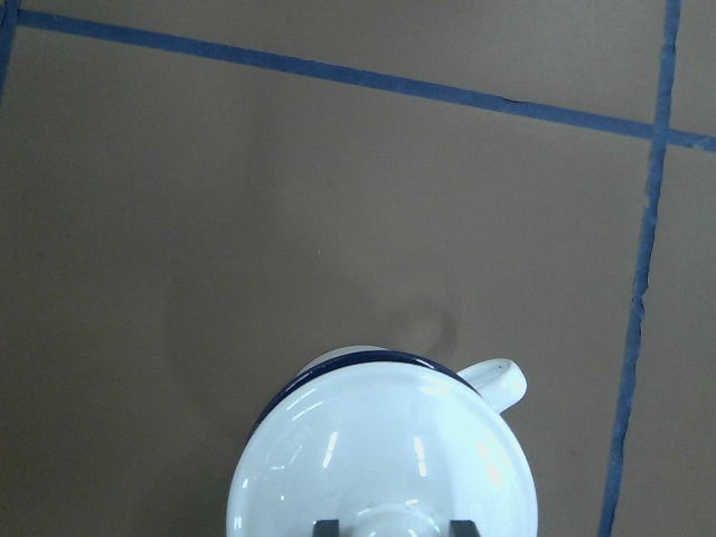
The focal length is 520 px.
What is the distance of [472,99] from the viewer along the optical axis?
0.31 m

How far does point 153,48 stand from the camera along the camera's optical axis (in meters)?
0.30

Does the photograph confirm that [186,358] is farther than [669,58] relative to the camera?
No

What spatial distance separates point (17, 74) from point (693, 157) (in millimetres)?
405

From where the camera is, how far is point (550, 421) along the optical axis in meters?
0.31

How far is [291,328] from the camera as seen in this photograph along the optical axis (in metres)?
0.30

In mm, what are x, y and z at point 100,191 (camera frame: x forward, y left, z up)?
(296, 147, 45)

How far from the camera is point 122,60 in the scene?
0.30 metres

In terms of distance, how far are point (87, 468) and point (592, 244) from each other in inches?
12.52

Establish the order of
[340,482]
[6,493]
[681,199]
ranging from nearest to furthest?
[340,482]
[6,493]
[681,199]

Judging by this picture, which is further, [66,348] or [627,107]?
[627,107]

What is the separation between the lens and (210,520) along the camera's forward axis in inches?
11.39

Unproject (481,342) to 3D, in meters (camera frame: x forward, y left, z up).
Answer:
(0.306, -0.073, -0.043)

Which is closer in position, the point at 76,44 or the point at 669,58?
the point at 76,44

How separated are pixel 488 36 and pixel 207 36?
0.548ft

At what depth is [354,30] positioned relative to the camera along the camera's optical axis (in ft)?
1.01

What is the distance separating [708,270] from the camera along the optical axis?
0.32 m

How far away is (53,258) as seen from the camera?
29.2 centimetres

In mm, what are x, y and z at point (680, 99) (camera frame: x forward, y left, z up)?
(320, -200, 106)

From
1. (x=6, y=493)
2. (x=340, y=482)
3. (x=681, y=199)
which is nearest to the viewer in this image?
(x=340, y=482)

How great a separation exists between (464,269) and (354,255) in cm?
6.6

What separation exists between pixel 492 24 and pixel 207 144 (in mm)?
186
